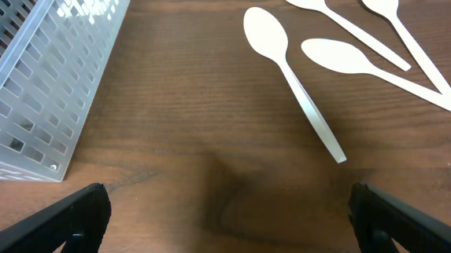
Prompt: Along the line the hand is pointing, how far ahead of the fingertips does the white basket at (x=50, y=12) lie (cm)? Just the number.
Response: 11.6

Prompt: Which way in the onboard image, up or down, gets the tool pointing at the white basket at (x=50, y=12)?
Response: up

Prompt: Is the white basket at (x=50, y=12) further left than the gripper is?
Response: Yes.

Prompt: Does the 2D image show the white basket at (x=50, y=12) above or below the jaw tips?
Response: Above.

